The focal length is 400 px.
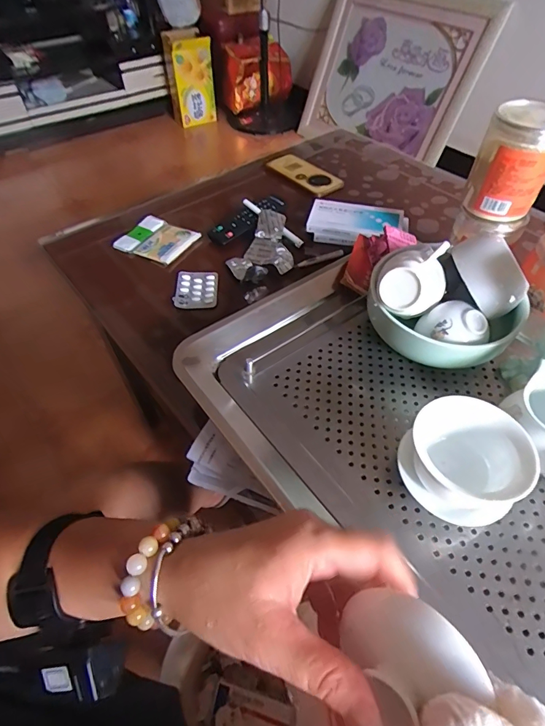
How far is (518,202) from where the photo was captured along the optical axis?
49.9cm

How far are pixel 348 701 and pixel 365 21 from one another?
2.440m

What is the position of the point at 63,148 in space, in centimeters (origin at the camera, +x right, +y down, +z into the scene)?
(-105.8, -108.9, 203.2)

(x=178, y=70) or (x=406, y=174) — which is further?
(x=178, y=70)

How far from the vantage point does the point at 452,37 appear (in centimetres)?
163.6

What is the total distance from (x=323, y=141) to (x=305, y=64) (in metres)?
1.675

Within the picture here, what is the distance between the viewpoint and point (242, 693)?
2.238ft

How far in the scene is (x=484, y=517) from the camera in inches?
13.06

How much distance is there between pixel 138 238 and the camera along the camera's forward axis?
2.282 ft

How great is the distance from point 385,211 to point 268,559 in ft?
2.089

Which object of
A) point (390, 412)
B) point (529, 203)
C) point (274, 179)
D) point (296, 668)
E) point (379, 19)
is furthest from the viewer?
point (379, 19)

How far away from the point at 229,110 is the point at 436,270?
2.349 metres

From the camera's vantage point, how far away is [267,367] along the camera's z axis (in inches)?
18.55

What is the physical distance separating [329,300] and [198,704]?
698 millimetres

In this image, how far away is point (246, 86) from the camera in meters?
2.234

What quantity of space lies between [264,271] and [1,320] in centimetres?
120.2

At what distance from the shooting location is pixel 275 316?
495 mm

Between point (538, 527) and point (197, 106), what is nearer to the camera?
point (538, 527)

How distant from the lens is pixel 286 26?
2096 mm

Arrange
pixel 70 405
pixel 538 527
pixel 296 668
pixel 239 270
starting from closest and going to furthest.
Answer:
1. pixel 296 668
2. pixel 538 527
3. pixel 239 270
4. pixel 70 405

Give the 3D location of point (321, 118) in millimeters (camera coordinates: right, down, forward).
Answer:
(266, -1319, 2158)

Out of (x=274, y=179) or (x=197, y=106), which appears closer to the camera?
(x=274, y=179)

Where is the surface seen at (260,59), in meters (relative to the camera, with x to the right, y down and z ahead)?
(-0.065, -1.651, 2.178)
